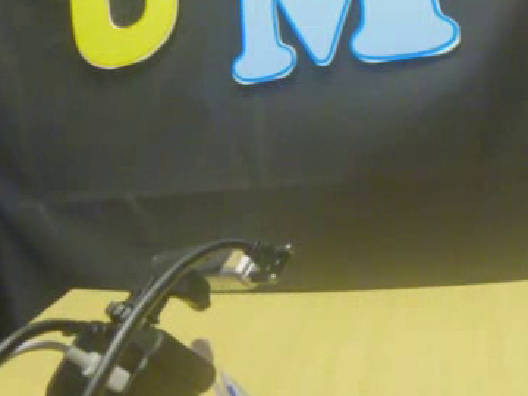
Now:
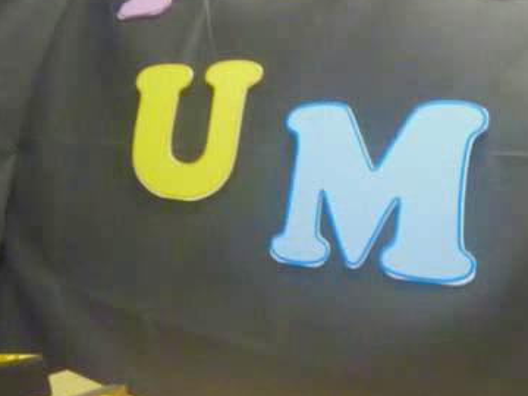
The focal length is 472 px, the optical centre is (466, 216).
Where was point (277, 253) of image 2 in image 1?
[242, 75]
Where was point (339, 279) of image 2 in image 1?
[313, 82]
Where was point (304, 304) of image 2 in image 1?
[282, 123]
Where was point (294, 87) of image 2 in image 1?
out of view
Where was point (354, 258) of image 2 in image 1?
[323, 55]
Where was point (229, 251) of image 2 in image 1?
[192, 95]
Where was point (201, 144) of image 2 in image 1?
[141, 2]
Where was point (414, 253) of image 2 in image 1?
[387, 30]
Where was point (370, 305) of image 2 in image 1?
[352, 103]
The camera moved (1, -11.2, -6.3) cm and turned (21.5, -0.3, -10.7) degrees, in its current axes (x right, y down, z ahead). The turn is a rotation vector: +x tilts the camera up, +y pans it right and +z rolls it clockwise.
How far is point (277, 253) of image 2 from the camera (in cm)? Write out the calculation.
Same point in image 1: (242, 75)
Lens distortion: too large to triangulate
Depth ≈ 72.8 cm
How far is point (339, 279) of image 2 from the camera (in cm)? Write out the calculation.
Same point in image 1: (313, 82)
Lens distortion: too large to triangulate
Depth ≈ 71.2 cm
